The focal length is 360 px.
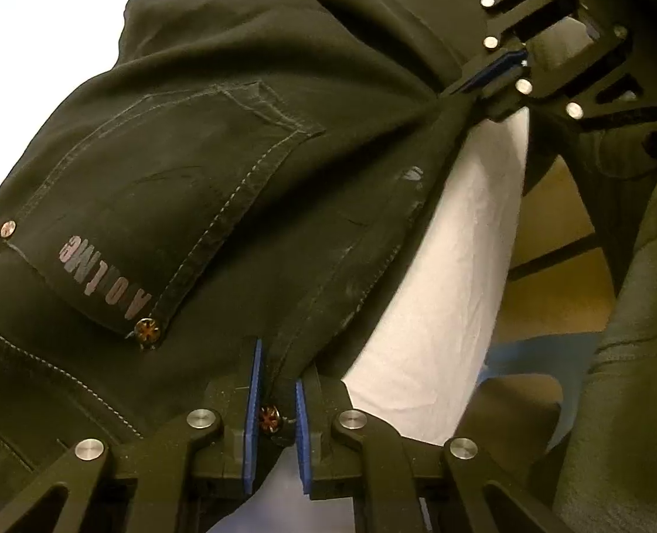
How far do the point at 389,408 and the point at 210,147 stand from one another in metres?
0.126

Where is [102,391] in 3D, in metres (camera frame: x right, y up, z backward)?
(-0.087, -0.051, -0.118)

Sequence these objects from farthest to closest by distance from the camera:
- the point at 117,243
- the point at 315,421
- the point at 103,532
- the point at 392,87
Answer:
the point at 392,87 > the point at 117,243 > the point at 315,421 > the point at 103,532

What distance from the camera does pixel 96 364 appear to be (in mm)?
118

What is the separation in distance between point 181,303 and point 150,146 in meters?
0.069

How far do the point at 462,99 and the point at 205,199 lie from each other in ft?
0.434

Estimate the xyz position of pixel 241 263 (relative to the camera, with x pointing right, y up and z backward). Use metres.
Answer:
(-0.033, 0.001, -0.136)

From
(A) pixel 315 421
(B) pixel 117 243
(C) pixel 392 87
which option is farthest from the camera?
(C) pixel 392 87

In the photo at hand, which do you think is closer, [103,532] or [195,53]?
[103,532]

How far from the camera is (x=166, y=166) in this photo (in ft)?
0.435

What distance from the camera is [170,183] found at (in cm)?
13.0

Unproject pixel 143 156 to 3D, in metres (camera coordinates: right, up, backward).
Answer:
(-0.076, 0.047, -0.134)

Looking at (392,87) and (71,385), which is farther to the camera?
(392,87)

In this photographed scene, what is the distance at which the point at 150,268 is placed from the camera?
126 mm

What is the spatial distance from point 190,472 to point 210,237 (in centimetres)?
9.0

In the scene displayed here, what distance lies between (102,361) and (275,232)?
0.086m

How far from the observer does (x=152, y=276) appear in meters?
0.127

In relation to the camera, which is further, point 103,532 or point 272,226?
point 272,226

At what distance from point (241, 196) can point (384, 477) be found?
0.350 feet

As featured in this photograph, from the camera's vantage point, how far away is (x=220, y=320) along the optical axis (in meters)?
0.133

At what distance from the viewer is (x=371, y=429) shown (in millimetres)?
80

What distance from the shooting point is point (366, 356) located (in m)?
0.136

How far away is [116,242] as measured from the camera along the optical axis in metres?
0.121
